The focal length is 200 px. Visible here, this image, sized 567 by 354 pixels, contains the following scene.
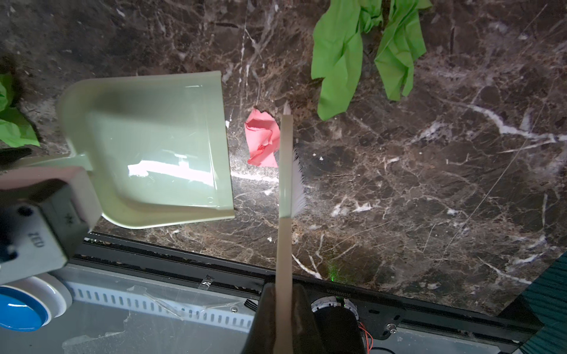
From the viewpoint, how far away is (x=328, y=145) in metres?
0.190

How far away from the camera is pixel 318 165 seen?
19.8 centimetres

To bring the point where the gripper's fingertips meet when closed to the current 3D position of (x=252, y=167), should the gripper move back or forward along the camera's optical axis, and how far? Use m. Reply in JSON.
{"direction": "forward", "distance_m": 0.106}

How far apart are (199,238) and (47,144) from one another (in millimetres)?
170

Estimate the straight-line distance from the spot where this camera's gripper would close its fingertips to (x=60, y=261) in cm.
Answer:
10.0

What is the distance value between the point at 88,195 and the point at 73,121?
9.1 centimetres

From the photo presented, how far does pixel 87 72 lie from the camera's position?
0.169 metres

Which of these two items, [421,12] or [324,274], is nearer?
[421,12]

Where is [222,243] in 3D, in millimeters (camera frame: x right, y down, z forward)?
(-71, 68, 242)

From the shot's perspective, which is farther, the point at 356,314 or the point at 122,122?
the point at 356,314

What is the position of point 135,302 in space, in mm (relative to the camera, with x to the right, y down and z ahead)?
(-210, 159, 286)

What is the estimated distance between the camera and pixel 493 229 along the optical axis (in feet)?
0.731

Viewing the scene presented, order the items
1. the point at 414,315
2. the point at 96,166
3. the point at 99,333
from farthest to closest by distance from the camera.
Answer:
the point at 99,333, the point at 414,315, the point at 96,166

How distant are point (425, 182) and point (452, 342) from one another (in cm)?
27.2

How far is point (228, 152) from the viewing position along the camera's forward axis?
0.195 m

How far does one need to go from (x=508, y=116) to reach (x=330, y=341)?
0.275 metres

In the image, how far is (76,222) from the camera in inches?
3.66

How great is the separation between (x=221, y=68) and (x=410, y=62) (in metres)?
0.145

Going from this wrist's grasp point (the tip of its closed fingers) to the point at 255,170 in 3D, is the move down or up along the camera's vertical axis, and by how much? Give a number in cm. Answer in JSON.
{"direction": "up", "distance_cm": 6.3}

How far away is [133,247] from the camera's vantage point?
0.251m

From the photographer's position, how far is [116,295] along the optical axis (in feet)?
0.922

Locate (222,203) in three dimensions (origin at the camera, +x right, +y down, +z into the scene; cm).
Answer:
(-6.4, 2.0, 21.8)

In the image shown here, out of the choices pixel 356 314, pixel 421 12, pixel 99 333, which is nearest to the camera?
pixel 421 12

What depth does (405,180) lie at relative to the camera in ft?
0.663

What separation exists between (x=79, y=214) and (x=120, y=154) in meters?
0.110

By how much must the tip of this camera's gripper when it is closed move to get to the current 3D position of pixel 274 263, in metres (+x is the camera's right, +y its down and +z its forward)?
(-0.008, 0.045, 0.159)

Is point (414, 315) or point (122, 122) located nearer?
point (122, 122)
